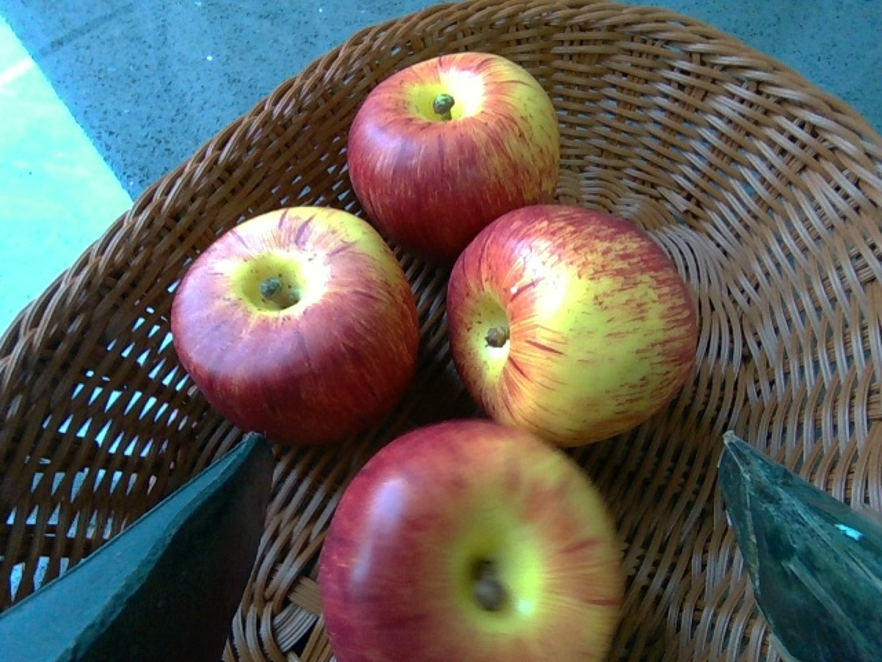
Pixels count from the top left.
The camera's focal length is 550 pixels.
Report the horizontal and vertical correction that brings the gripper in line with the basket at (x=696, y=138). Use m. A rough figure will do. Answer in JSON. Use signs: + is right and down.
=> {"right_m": 0.10, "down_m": -0.03}
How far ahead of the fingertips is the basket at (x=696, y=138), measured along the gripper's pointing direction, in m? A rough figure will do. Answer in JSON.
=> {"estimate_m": 0.17}
